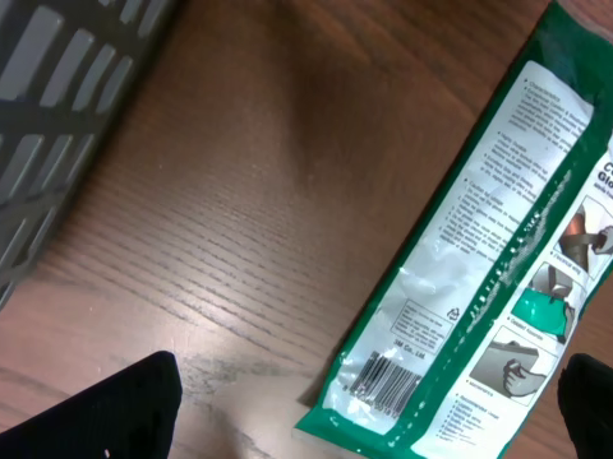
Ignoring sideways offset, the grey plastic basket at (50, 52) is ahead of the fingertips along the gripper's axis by 5 cm.
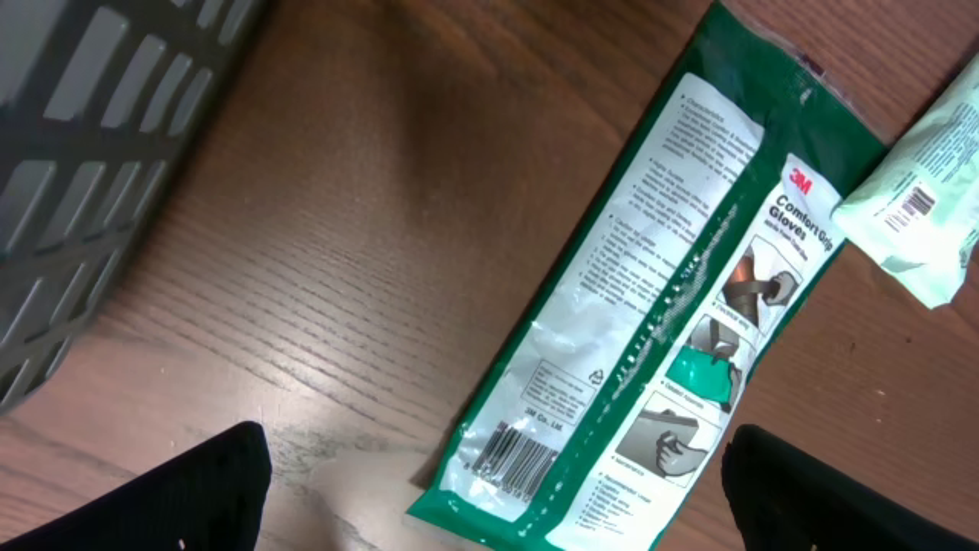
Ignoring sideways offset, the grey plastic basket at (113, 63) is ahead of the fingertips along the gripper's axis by 5 cm.
